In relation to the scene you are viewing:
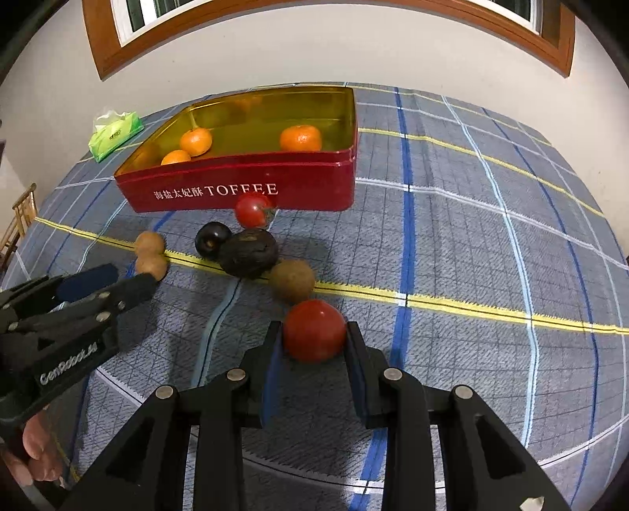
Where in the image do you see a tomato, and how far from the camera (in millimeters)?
(315, 329), 106 millimeters

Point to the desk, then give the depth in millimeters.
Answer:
(472,236), 162 millimeters

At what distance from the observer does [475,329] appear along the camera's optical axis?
0.123 m

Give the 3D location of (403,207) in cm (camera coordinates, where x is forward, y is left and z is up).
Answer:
(18.1, -7.3, 4.7)

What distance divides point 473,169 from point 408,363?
0.226 metres

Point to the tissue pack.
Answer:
(114, 134)

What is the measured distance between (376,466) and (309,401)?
0.052 metres

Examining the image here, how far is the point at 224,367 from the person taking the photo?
0.402 feet

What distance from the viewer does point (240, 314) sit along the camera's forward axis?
140 mm

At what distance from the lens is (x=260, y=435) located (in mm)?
102

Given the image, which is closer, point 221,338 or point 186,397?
point 186,397

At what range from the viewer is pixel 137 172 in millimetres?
163

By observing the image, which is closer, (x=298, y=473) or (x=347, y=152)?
(x=298, y=473)

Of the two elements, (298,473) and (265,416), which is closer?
(265,416)

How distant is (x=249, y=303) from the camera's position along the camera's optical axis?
144 millimetres

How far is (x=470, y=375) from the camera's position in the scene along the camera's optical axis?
0.108m

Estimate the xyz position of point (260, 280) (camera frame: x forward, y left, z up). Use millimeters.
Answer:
(153, 34, -8)

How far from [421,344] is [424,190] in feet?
0.450

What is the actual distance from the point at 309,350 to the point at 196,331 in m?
0.077

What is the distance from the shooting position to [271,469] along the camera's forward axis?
9.1cm
